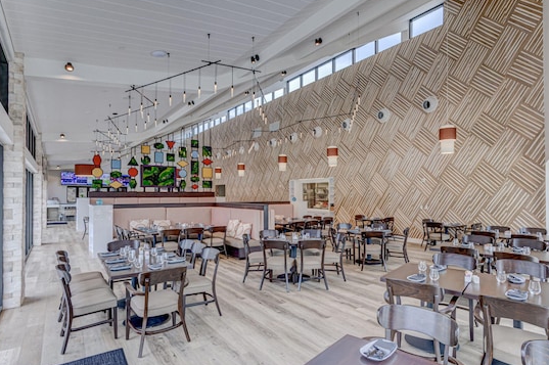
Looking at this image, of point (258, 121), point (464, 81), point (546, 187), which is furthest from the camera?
point (258, 121)

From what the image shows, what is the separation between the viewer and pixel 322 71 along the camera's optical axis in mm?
13340

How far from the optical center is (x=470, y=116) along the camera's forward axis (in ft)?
28.4

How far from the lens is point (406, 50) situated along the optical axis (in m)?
10.1

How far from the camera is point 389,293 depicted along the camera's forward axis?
2.73 m

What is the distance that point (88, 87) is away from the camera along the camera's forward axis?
8.58 m

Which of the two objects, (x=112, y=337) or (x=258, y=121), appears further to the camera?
(x=258, y=121)

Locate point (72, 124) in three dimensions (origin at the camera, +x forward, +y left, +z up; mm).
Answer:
(12719, 7625, 2197)

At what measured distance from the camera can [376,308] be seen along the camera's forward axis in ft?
14.7

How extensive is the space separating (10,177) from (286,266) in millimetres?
4256

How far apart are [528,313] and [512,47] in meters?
8.26

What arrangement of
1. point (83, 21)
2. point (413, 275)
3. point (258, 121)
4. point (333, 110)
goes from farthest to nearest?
point (258, 121) → point (333, 110) → point (83, 21) → point (413, 275)

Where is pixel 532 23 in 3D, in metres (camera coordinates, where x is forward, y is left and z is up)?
(7.50, -5.98, 3.69)

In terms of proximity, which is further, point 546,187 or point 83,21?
point 546,187

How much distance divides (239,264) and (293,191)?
23.3 ft

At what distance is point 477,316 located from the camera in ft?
9.73

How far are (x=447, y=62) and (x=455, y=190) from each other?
3575 millimetres

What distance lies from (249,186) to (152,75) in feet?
34.6

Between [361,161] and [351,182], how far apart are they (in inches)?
34.7

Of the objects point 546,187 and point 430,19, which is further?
point 430,19

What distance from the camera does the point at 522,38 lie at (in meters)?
7.67

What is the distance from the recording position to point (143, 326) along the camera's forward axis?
336 centimetres

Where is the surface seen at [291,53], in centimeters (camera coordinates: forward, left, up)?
(798, -43, 311)
